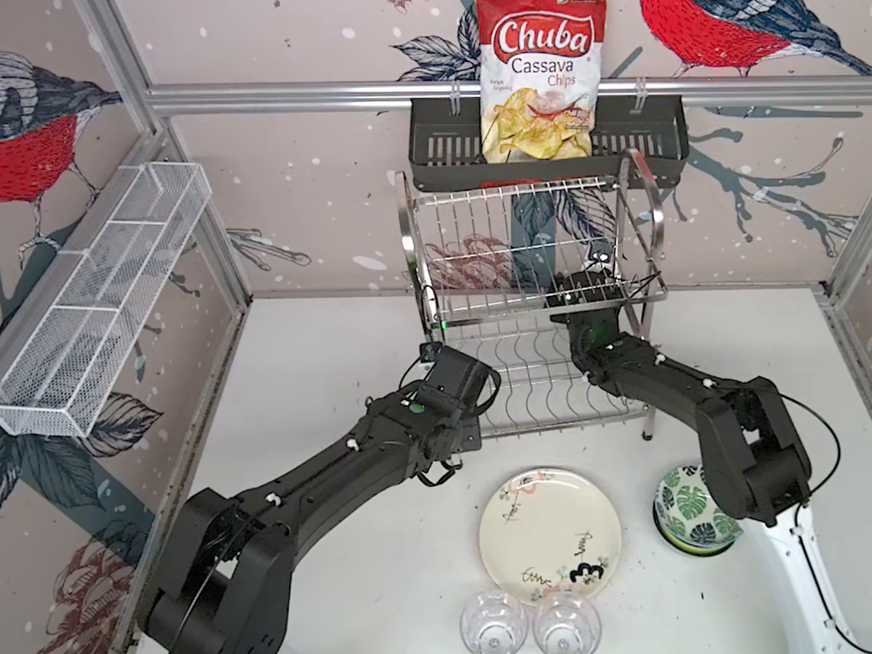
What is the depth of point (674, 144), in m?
0.943
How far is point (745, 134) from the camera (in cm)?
103.1
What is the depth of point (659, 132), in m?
0.956
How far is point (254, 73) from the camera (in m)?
0.939
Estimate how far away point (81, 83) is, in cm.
84.3
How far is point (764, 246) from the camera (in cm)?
121.3
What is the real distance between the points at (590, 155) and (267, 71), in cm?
50.4
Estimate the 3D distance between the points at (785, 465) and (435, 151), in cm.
66.0
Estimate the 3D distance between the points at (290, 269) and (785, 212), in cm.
95.2
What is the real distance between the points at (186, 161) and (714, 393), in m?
0.909
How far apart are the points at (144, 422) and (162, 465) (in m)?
0.091
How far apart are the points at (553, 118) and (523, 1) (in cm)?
15.2
